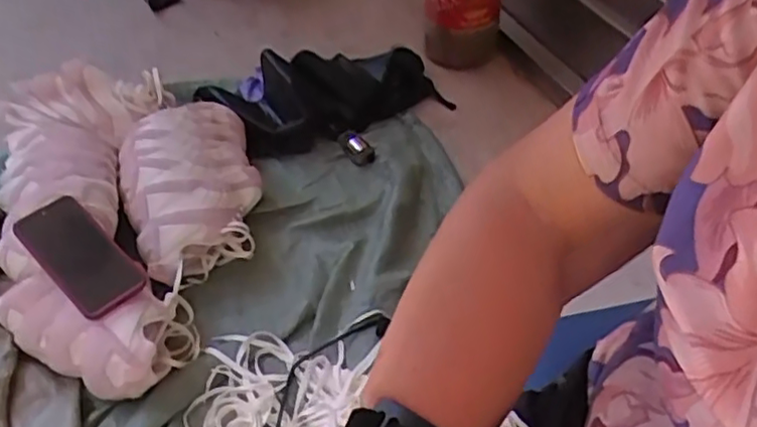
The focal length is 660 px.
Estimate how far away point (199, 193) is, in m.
0.962
